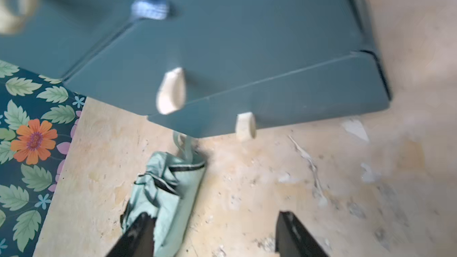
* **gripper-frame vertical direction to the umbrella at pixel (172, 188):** Down.
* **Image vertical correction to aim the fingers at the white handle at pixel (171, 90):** Up.
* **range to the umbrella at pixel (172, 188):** 212 mm.
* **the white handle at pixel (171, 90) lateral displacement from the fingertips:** 19 mm to the left.
